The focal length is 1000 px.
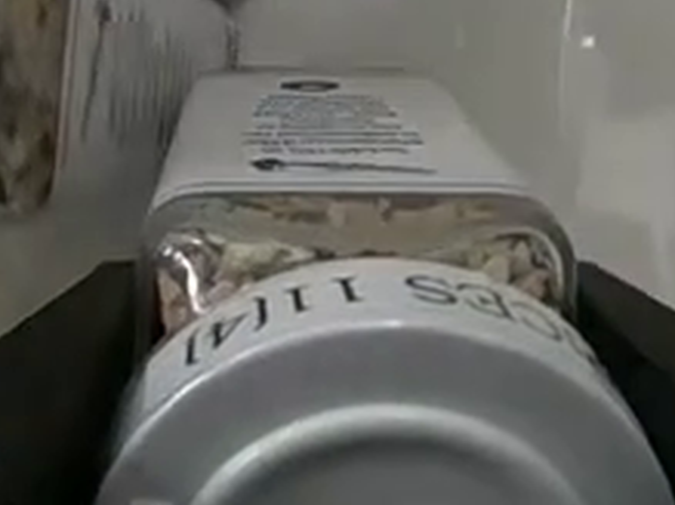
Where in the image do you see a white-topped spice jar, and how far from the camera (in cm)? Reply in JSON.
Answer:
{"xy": [352, 207], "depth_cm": 8.8}

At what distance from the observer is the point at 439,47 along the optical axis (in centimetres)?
17.7

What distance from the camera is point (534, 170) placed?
175mm

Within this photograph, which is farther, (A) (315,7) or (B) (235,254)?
(A) (315,7)

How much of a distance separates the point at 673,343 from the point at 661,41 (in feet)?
0.317

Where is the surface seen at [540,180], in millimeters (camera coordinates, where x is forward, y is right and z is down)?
(174, 35, -13)

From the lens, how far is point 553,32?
173 mm

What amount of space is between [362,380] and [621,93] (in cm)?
11.9

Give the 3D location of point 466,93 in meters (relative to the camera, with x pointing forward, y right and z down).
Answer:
(0.177, 0.023, -0.028)

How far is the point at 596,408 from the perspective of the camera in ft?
0.234

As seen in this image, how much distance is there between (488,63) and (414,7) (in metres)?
0.016

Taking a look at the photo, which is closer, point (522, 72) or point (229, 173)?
point (229, 173)

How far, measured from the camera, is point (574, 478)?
0.072 m

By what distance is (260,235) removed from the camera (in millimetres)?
85

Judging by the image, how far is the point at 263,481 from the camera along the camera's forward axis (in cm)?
6.9

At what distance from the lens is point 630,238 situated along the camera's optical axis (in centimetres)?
17.3

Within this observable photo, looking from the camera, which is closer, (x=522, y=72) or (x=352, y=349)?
(x=352, y=349)
